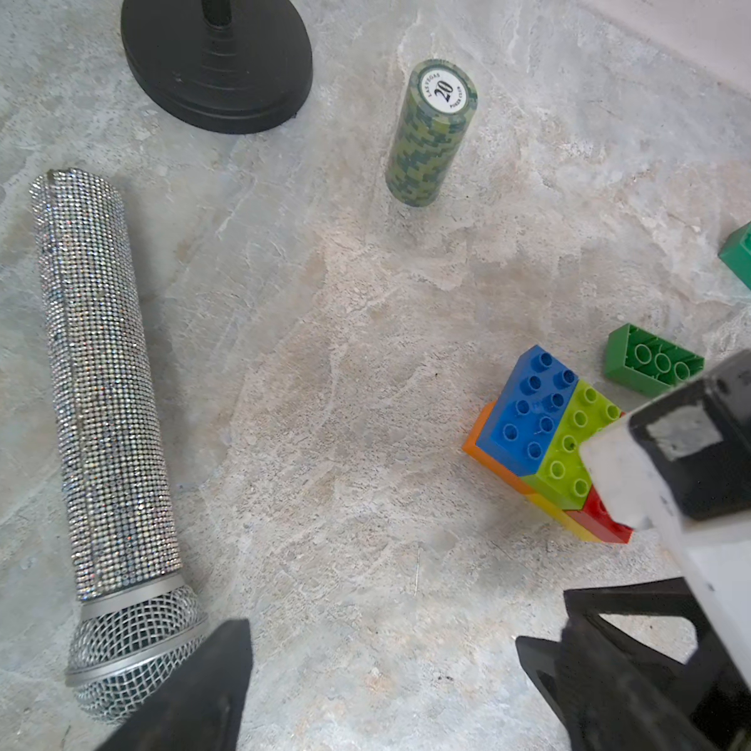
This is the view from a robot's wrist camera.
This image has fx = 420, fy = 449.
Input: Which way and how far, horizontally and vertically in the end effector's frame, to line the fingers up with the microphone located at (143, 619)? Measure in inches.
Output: Go 3.9 in left and 2.2 in down.
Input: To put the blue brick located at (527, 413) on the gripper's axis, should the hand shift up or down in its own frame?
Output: Go down.
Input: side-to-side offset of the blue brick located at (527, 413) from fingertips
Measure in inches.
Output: My estimate is 2.6 in right.
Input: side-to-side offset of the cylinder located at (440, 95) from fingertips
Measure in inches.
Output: My estimate is 0.8 in right.
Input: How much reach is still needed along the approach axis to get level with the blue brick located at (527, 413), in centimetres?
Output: Approximately 13.3 cm.
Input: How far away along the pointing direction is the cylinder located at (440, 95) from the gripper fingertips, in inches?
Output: Approximately 8.2 in.
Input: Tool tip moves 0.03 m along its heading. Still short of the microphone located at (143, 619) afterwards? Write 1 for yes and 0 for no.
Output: 1
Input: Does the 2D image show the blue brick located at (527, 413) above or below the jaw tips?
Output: The blue brick located at (527, 413) appears above the jaw tips in the 2D image.
